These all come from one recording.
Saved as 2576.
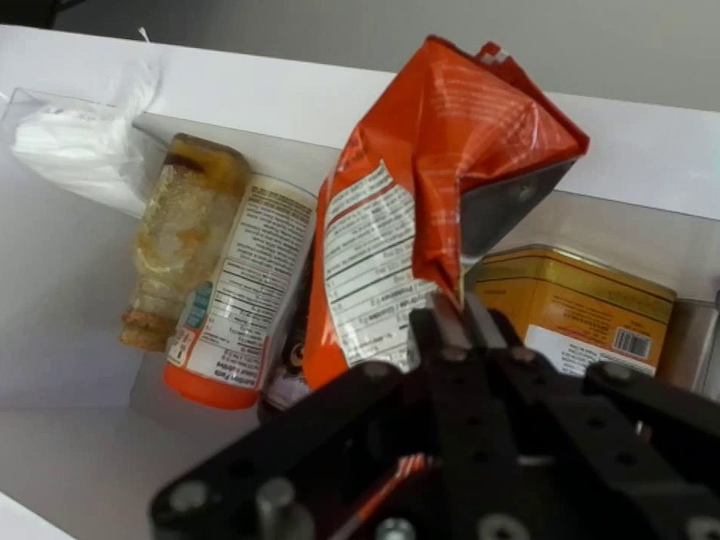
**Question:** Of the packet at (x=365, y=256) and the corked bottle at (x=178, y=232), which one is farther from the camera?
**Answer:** the corked bottle

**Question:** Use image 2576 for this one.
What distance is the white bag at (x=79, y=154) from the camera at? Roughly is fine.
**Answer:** about 307 millimeters

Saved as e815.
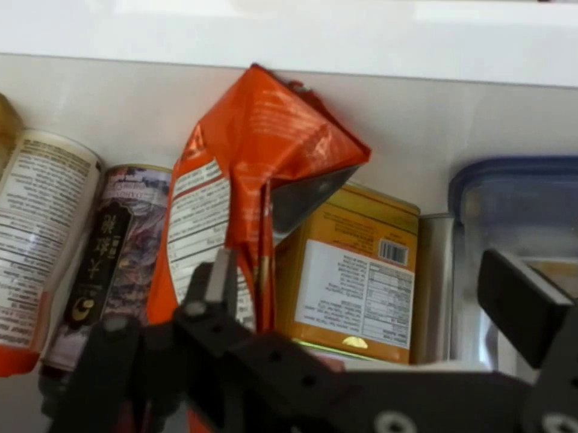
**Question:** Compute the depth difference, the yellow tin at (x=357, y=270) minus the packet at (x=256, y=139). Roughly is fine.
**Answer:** about 75 millimeters

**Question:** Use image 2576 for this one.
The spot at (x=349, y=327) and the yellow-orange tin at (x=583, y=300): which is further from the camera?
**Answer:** the yellow-orange tin at (x=583, y=300)

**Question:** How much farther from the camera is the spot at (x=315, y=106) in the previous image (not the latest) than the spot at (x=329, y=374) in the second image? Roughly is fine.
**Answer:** 167 millimeters

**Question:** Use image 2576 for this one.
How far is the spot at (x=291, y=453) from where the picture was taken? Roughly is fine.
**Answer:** about 94 millimeters

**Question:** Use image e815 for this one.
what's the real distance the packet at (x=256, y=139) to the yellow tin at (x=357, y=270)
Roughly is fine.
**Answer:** about 110 millimeters

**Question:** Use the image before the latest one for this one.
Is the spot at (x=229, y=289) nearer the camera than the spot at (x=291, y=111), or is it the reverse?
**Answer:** the spot at (x=291, y=111)

